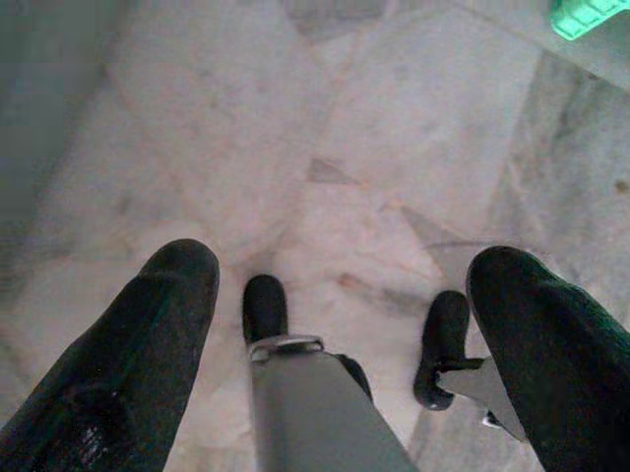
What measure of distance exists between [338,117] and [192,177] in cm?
24.8

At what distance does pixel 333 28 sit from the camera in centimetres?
64.4

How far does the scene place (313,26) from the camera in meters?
0.640

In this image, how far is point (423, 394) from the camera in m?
0.635

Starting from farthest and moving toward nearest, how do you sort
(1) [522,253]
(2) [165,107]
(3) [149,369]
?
(2) [165,107]
(1) [522,253]
(3) [149,369]

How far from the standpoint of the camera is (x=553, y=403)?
69mm

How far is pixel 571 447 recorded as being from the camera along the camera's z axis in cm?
6.5

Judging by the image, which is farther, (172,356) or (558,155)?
(558,155)

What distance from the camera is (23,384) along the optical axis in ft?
1.963

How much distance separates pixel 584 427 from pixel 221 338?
610 millimetres

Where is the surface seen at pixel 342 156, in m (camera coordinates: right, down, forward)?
(0.039, -0.127, 0.646)

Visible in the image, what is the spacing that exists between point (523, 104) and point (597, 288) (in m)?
0.346

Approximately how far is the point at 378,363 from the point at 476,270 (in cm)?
59.3

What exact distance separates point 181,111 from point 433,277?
48.0 centimetres

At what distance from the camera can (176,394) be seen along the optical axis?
0.251 feet

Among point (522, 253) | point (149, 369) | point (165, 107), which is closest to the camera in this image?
point (149, 369)

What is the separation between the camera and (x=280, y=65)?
63.4 cm

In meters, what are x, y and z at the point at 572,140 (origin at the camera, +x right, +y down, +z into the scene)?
(0.443, -0.167, 0.694)

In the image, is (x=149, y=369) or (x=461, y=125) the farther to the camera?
(x=461, y=125)

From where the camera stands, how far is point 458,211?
0.669 meters

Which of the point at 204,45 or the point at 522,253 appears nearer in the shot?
the point at 522,253

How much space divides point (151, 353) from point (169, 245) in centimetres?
3.7

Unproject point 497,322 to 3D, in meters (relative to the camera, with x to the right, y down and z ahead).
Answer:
(0.039, 0.019, 0.087)
